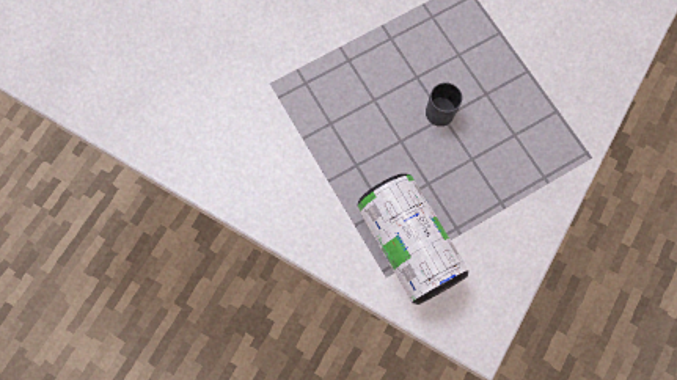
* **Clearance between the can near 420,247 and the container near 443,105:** 78 mm
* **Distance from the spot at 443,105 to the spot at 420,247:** 188 mm
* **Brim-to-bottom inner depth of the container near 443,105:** 37 mm
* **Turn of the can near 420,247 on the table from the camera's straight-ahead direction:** 32 degrees
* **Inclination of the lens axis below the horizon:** 74 degrees
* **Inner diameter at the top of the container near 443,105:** 32 mm
